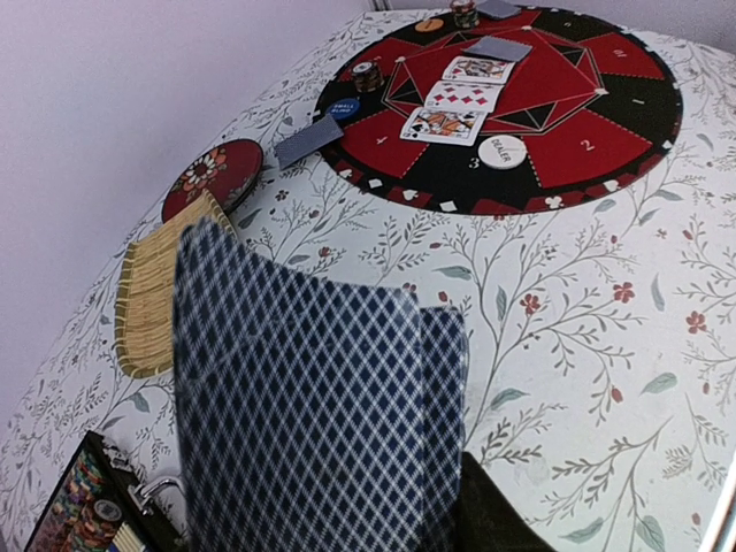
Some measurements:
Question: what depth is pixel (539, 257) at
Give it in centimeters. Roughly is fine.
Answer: I'd estimate 28 centimeters.

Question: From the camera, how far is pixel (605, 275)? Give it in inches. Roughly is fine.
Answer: Estimated at 10 inches.

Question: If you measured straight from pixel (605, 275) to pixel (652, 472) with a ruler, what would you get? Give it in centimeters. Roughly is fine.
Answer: My estimate is 15 centimeters.

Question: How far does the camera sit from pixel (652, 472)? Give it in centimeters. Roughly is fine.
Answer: It's about 18 centimeters away.

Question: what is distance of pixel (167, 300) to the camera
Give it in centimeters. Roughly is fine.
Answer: Somewhere near 38 centimeters.

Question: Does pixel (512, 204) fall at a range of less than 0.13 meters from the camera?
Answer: no

